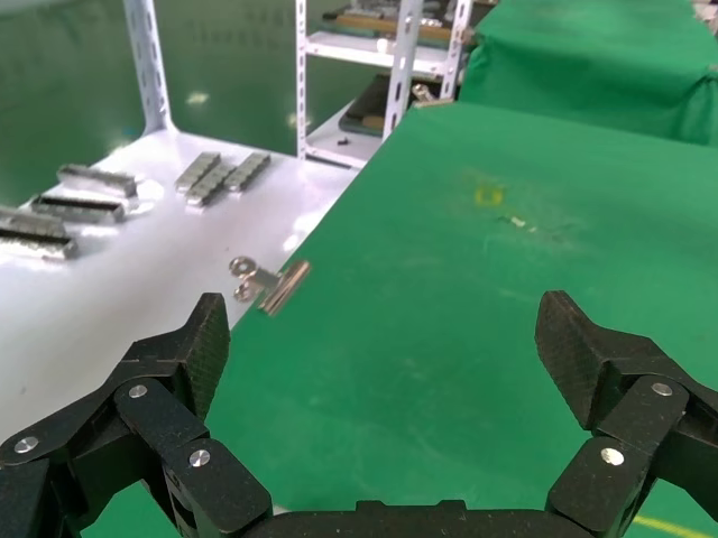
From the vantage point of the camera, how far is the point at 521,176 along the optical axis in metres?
0.61

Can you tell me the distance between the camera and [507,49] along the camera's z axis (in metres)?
1.15

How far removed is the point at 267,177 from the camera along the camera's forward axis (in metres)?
0.76

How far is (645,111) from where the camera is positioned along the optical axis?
1140 mm

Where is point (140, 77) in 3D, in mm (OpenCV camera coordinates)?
(-362, -317, 800)

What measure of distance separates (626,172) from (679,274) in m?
0.20

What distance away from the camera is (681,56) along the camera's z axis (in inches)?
43.45

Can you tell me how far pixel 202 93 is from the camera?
2.26m

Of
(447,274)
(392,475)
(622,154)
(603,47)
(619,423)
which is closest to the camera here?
(619,423)

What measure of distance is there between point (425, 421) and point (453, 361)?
6.1 cm

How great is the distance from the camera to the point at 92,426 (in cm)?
9.8

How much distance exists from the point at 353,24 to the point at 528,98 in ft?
1.81

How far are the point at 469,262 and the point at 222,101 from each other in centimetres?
208.6

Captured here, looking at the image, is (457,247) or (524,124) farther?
(524,124)

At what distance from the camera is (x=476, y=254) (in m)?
0.49

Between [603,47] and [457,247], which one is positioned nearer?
[457,247]

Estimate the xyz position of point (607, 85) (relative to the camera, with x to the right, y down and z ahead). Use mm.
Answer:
(569, -421, 1131)

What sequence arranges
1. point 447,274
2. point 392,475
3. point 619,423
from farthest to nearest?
point 447,274 → point 392,475 → point 619,423

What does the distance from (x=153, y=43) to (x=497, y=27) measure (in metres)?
0.82

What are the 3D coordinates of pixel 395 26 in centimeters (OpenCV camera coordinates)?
(10.1, -67.6, 136.4)

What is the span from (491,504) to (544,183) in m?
0.41

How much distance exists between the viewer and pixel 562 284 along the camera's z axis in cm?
46.2
